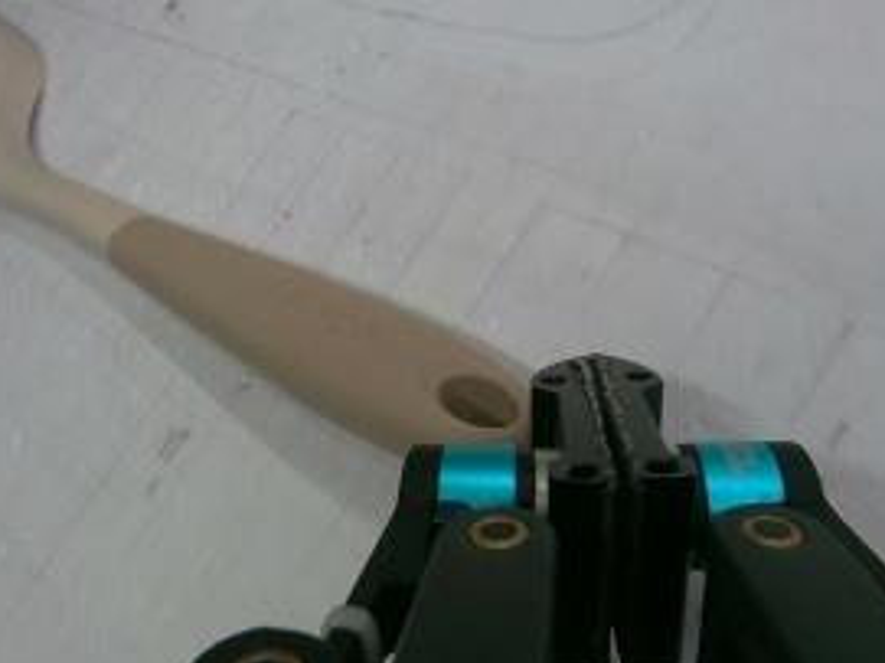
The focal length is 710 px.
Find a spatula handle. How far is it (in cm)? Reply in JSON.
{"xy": [364, 360], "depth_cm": 11.3}
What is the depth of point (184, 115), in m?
0.19
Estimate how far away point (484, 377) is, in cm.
10.1
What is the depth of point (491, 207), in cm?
13.8
